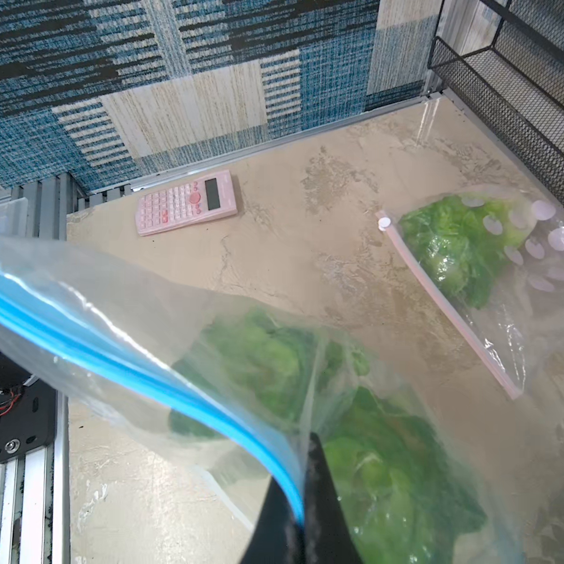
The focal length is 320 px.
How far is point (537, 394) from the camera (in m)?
0.35
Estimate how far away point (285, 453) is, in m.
0.08
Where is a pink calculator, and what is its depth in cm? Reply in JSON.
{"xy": [202, 200], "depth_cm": 49.2}
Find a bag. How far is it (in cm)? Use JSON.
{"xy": [488, 231], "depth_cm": 35.7}
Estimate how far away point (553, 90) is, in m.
0.46
